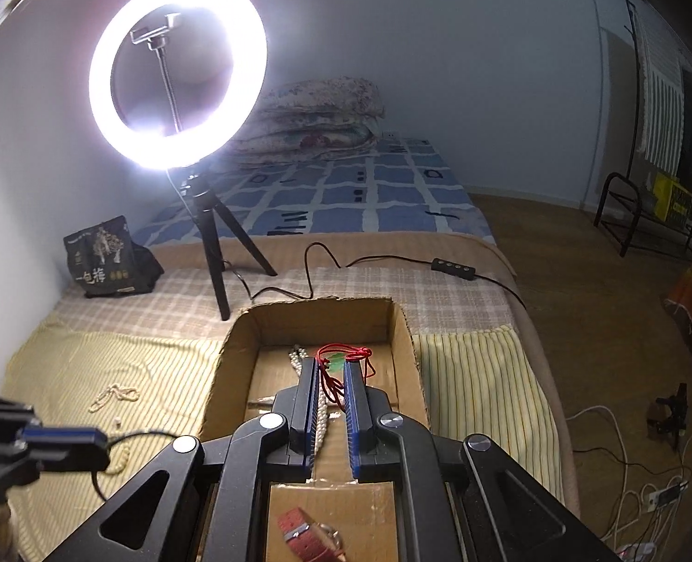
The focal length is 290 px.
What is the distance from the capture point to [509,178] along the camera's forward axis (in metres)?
1.411

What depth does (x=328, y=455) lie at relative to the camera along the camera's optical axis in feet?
0.723

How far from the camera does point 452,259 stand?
447 mm

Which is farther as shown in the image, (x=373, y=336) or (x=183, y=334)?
(x=183, y=334)

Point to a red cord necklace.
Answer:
(337,355)

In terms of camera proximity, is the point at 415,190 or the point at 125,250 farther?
the point at 415,190

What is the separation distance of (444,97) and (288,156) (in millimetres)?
900

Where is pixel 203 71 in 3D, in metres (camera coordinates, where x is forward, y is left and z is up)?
(0.221, 0.153, 0.236)

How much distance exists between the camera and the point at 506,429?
21.7 cm

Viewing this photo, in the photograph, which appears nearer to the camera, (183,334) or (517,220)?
(183,334)

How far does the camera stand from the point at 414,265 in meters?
0.439

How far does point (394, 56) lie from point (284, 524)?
1645mm

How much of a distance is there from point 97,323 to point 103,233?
0.169 meters

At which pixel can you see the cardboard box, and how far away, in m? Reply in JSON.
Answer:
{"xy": [402, 328], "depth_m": 0.268}

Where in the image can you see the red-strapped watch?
(312,538)

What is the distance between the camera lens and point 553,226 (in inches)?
47.49

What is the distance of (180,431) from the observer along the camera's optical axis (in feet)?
0.777

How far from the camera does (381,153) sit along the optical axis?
1056 millimetres

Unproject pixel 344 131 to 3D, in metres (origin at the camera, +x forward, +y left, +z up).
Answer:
(0.950, 0.000, 0.554)

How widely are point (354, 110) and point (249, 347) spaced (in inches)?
35.42
